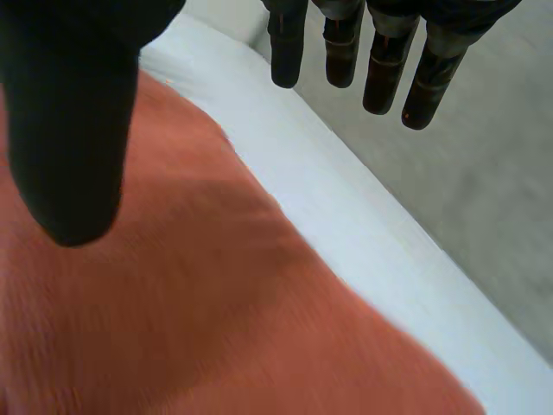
Find the distance between the spot at column 447, row 346 and the camera.
A: 4 inches
B: 7 inches
C: 2 inches
D: 14 inches
D
How far is the spot at column 378, row 274 located from the spot at column 292, row 169?
A: 2 inches
B: 3 inches
C: 6 inches
C
From where the camera is, is the spot at column 469, row 366 the more distant one compared to the spot at column 493, row 30?
A: No
B: Yes
A
So how far is the spot at column 447, row 346 from the spot at column 534, row 127?
A: 8 inches
B: 15 inches
B
Distance from camera: which is greater, the spot at column 378, row 274 or the spot at column 502, row 63?
A: the spot at column 378, row 274
B: the spot at column 502, row 63
B
Let me know the depth of the spot at column 292, row 169.
A: 65 inches
B: 33 inches
C: 17 inches
C
